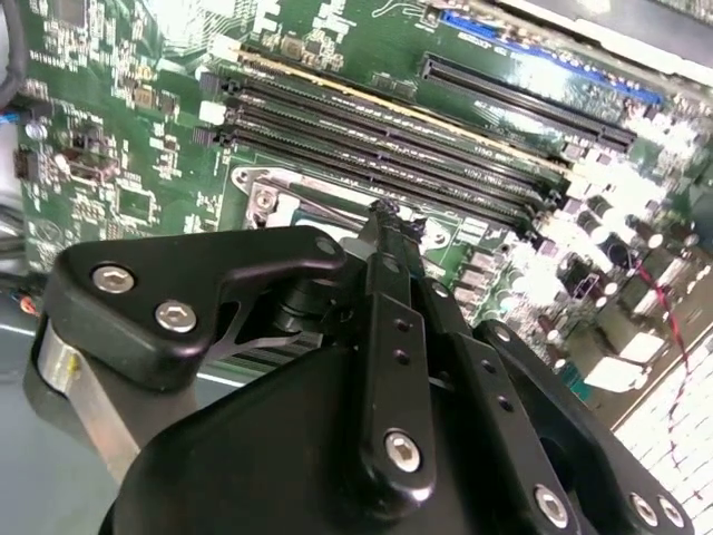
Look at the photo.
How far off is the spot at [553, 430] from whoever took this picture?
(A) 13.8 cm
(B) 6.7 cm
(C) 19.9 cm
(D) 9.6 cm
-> D
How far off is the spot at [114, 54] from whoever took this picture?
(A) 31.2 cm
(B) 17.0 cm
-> B
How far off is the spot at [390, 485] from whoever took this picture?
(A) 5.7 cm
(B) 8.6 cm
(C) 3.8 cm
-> A
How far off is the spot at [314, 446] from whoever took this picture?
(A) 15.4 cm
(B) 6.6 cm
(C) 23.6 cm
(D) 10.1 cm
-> B
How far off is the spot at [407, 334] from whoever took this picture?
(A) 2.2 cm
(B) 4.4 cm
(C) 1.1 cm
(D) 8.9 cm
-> D
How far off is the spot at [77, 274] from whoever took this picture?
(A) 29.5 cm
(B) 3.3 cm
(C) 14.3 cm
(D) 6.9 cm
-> D
